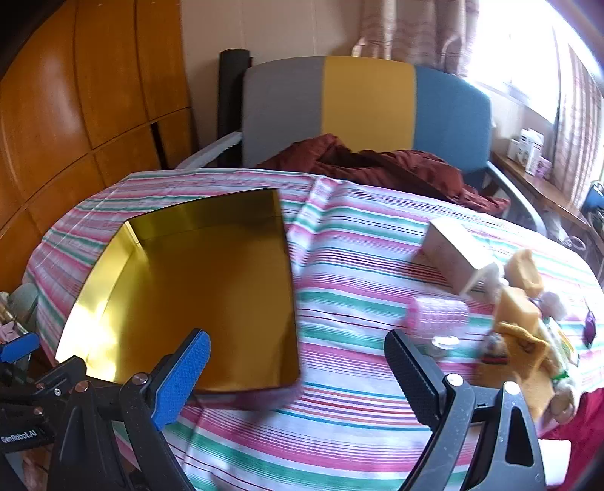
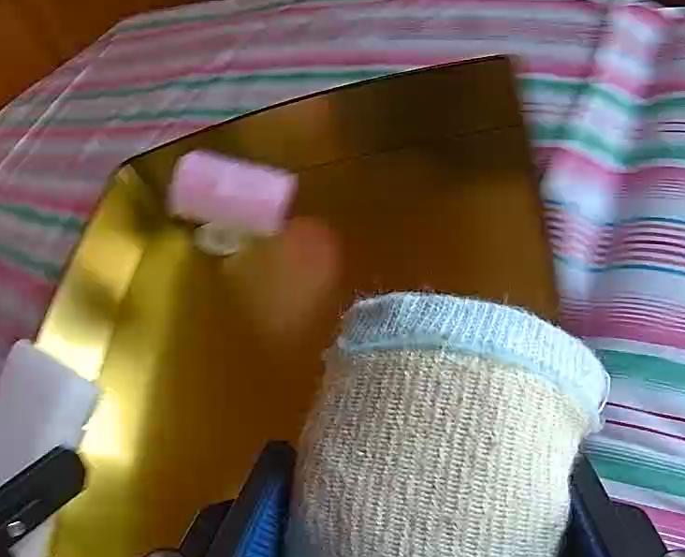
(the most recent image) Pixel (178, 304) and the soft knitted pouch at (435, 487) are 28 cm apart.
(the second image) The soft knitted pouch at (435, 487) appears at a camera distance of 9 cm.
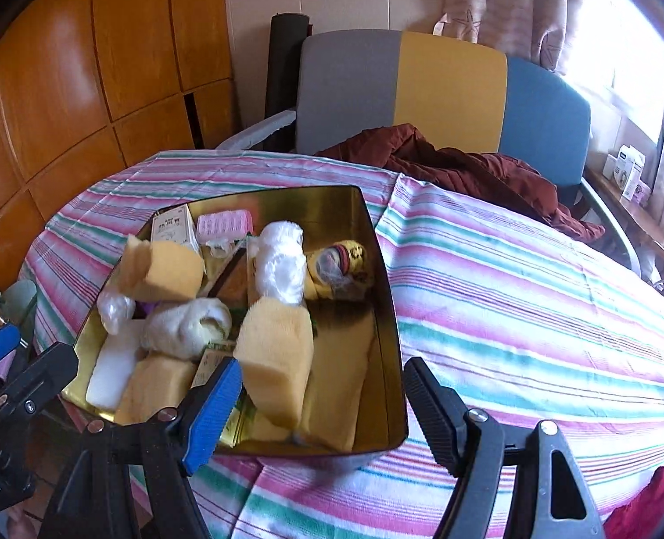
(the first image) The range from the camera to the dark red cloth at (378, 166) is 51 cm.
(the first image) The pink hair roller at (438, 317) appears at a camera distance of 19 cm.
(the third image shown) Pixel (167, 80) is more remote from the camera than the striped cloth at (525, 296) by 49 cm.
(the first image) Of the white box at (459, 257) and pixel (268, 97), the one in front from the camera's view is the white box at (459, 257).
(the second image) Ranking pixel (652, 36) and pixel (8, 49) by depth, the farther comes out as pixel (8, 49).
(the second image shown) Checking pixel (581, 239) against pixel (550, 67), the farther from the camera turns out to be pixel (550, 67).
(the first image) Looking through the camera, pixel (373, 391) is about 17 cm away.
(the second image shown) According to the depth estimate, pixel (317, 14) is 52 cm from the camera.
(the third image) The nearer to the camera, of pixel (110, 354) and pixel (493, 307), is pixel (110, 354).
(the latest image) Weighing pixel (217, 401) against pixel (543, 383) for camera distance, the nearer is pixel (217, 401).
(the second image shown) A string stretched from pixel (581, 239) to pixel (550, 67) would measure 14 cm.
